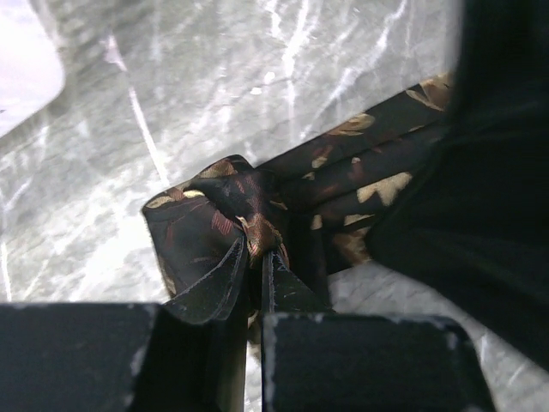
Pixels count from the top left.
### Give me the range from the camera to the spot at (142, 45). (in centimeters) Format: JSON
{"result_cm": 19.4}

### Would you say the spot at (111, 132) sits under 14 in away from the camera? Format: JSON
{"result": true}

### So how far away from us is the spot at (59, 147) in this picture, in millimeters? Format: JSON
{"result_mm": 206}

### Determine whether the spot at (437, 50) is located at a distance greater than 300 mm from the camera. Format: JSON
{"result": false}

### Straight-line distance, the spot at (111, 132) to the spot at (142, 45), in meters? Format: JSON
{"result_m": 0.054}

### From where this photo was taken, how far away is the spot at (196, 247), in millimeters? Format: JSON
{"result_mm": 143}

